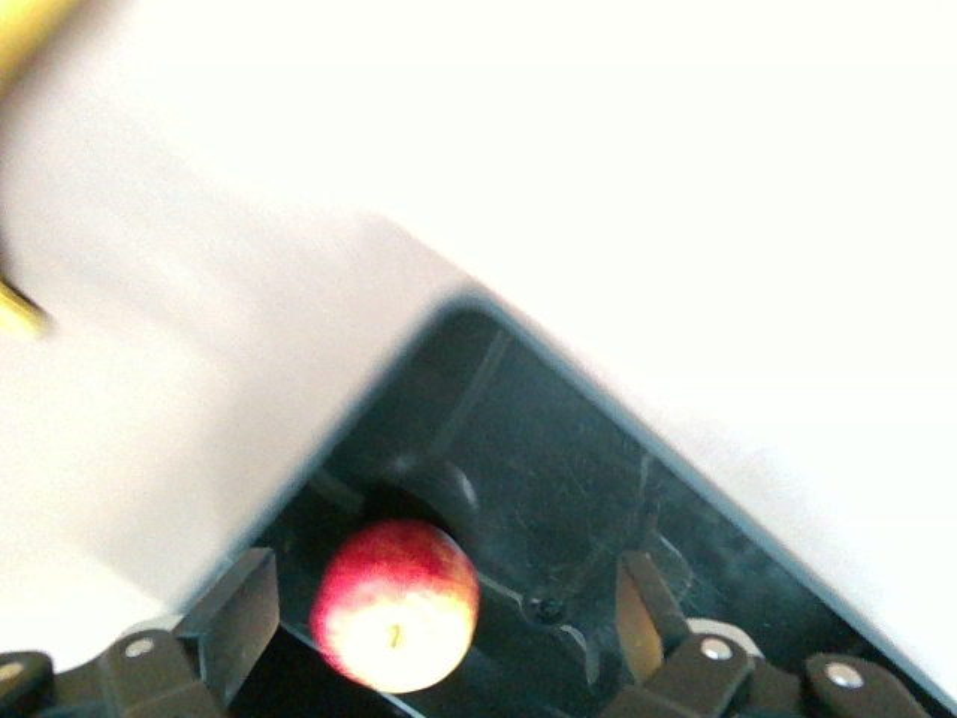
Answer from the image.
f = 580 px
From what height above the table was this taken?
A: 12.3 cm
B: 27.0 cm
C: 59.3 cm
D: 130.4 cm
B: 27.0 cm
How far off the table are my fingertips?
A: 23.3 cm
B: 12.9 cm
B: 12.9 cm
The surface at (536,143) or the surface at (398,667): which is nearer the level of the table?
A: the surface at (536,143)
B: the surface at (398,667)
A: the surface at (536,143)
